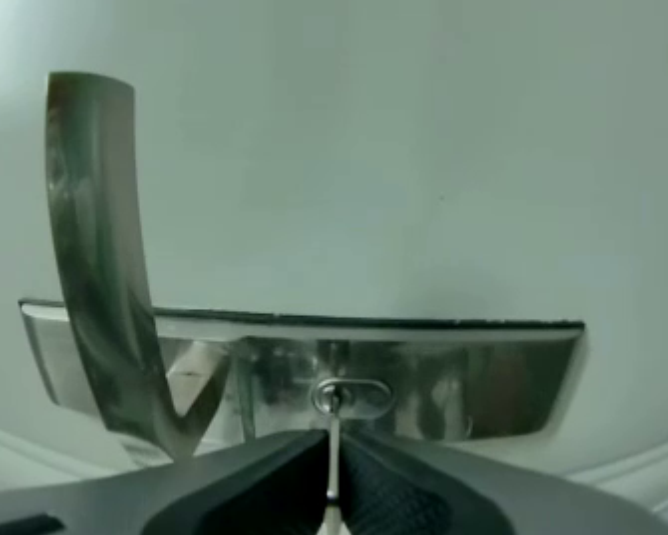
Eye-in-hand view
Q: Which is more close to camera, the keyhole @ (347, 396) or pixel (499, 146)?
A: Pixel (499, 146).
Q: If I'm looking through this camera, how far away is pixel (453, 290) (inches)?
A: 5 in.
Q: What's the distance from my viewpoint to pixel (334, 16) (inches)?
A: 4 in.
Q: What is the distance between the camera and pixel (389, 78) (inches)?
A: 4 in.
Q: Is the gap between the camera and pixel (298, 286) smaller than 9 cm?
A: Nope.
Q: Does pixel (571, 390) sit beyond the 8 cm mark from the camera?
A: Yep.
